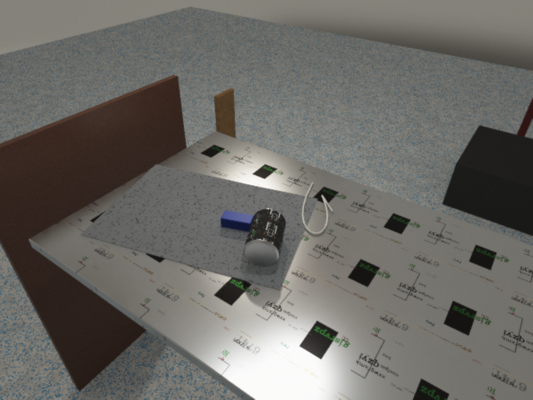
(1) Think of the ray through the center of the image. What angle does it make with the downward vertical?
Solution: 53 deg
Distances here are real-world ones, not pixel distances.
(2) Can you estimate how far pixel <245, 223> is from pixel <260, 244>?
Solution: 123 millimeters
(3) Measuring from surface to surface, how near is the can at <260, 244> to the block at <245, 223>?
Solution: 7 millimeters
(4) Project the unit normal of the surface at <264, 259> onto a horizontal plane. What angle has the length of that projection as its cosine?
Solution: 0 deg
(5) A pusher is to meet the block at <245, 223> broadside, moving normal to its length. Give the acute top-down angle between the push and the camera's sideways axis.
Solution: 76 deg
